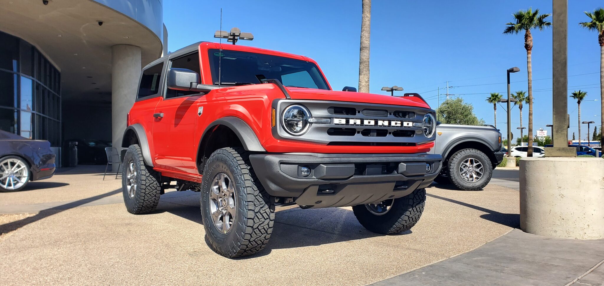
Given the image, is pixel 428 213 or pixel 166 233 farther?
pixel 428 213

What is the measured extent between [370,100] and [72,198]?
22.0 feet

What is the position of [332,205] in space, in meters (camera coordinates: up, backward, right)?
(-0.54, -3.79, 0.26)

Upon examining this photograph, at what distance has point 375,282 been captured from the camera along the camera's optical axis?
10.3 ft

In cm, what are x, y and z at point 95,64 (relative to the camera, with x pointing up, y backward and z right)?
(372, -2105, -982)

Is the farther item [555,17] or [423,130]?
[555,17]

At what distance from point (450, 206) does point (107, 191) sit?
6.94m

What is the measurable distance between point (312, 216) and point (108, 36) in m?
13.3

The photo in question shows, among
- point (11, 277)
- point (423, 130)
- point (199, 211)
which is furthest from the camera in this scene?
point (199, 211)

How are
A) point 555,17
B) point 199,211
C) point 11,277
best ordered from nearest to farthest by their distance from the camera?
1. point 11,277
2. point 555,17
3. point 199,211

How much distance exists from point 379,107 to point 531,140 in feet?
95.5

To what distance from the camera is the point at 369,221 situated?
499cm

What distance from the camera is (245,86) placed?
12.9 ft

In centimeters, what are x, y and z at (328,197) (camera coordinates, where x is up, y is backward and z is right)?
(-44, -359, 22)

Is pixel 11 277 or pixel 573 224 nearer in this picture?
pixel 11 277

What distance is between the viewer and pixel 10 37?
15.8 m

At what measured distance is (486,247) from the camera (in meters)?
4.24

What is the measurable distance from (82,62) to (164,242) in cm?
1898

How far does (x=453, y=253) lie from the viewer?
400cm

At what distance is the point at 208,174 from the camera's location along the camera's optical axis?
4023 mm

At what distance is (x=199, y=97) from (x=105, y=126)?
1506 inches

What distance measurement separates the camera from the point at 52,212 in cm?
632

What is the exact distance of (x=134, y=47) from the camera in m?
17.8
